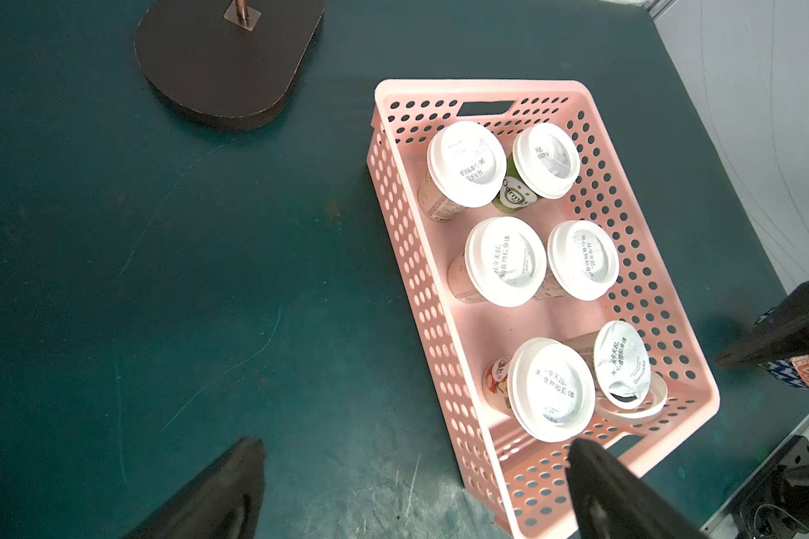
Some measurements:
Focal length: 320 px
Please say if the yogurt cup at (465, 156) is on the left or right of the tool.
The answer is right.
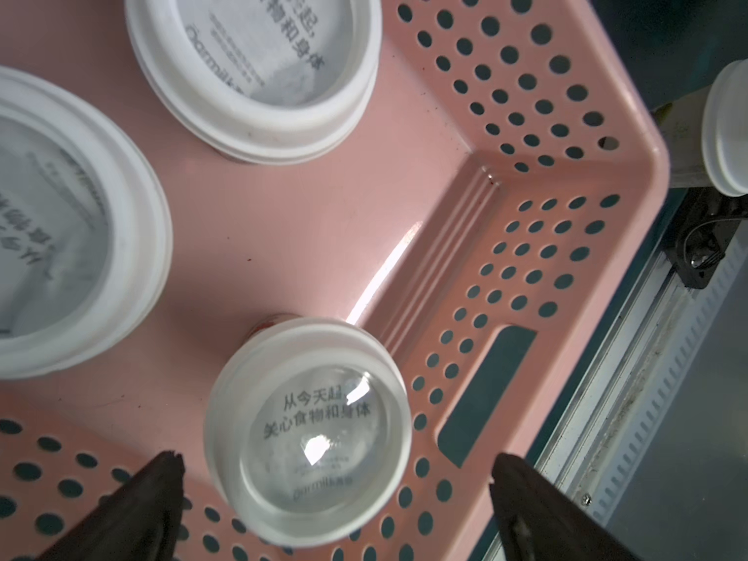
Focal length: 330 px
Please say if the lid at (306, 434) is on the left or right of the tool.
The answer is left.
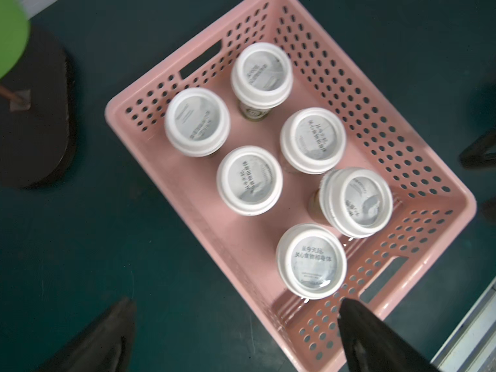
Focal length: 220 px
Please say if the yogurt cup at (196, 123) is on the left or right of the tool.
The answer is left.
